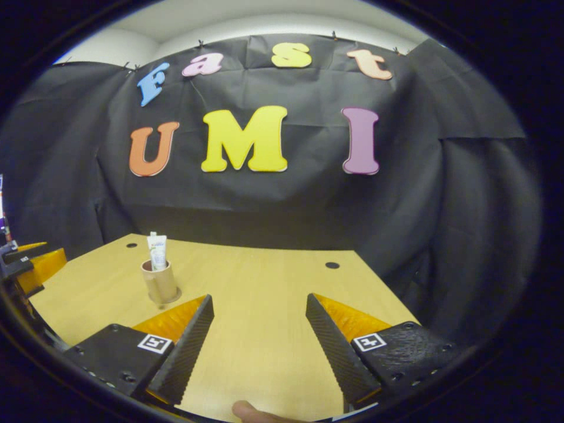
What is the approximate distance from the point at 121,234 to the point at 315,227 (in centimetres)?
96.4

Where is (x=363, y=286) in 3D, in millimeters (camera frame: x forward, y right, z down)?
(498, 260, 256)

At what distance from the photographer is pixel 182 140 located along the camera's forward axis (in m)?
0.633

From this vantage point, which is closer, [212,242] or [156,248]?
[156,248]

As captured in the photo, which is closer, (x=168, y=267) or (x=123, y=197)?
(x=168, y=267)

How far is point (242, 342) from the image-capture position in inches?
10.88

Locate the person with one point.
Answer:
[244,409]

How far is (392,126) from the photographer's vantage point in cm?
54.4

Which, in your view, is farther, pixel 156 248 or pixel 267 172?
pixel 267 172

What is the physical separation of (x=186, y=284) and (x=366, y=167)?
72.5cm

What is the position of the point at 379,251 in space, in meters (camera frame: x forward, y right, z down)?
(0.661, 0.392, 0.176)

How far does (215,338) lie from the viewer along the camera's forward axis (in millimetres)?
277

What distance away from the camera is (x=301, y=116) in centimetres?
58.7

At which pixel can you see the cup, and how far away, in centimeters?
(160, 282), 34.0 centimeters

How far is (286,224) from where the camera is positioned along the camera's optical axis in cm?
68.2

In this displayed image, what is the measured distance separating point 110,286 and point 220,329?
1.249 ft

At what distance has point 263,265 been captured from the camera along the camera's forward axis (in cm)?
61.7

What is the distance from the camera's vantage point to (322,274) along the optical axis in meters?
0.573

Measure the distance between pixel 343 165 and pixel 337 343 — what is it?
0.620 metres
